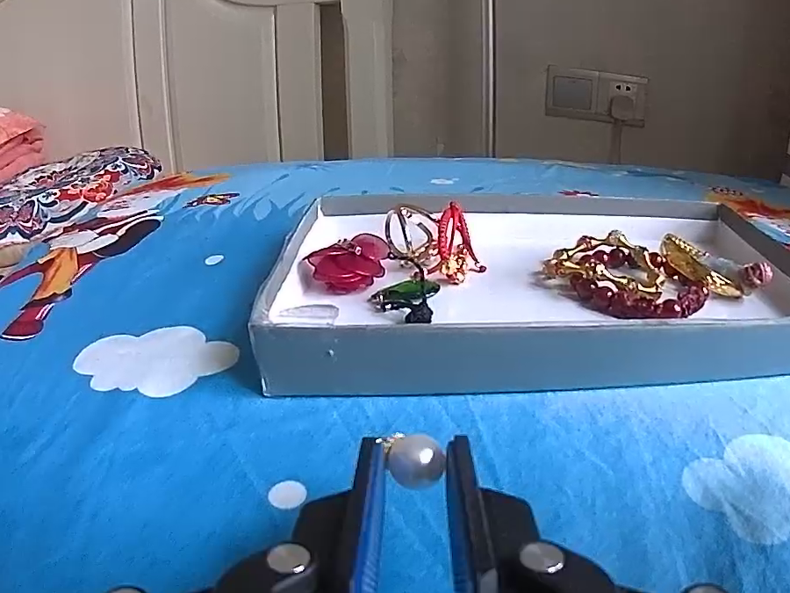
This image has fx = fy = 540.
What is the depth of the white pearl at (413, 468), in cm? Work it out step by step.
Real span ≈ 1.3 cm
Edges: (413, 434), (413, 488)
Apparent span = 488 − 434 = 54 px
Depth = focal length × real span / apparent span = 540 × 1.3 / 54 = 13.0 cm
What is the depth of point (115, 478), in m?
0.168
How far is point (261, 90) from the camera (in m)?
0.876
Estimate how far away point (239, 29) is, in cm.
82.8
